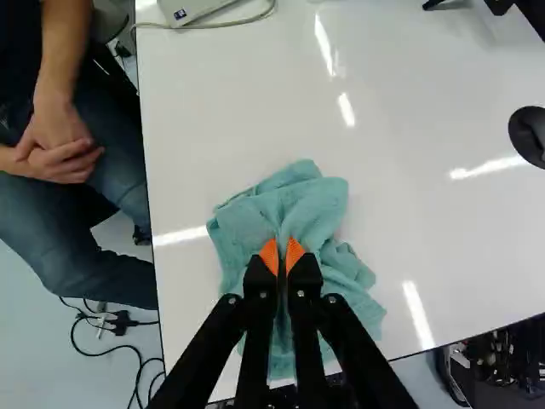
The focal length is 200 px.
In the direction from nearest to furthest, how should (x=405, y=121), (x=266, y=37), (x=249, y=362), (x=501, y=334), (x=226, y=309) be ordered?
(x=249, y=362)
(x=226, y=309)
(x=405, y=121)
(x=266, y=37)
(x=501, y=334)

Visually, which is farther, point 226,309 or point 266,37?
point 266,37

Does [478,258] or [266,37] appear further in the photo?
[266,37]

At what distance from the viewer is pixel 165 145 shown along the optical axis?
0.271 meters

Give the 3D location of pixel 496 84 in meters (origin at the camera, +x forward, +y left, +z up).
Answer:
(0.262, -0.292, 0.172)

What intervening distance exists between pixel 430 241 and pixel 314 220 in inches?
5.51

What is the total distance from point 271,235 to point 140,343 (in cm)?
114.3

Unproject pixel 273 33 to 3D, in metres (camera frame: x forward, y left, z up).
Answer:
(0.302, 0.010, 0.268)

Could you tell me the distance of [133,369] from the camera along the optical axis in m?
0.908

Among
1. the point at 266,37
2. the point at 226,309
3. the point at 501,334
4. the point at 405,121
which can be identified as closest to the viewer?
the point at 226,309

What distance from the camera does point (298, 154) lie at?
0.257 m

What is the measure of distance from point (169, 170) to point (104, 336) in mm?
1174

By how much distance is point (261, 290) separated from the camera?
0.125m

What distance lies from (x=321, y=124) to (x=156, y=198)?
23.1 cm

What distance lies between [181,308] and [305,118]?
0.274 meters

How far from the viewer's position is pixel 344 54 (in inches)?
11.28

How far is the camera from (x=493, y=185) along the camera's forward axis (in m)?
0.234

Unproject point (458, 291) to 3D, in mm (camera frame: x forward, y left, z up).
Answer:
(212, -188, -84)

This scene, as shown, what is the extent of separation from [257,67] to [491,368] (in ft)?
3.731

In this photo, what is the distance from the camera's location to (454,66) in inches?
10.71

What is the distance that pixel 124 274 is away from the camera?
0.552m

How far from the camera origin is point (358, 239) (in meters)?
0.230

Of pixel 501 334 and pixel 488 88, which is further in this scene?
pixel 501 334
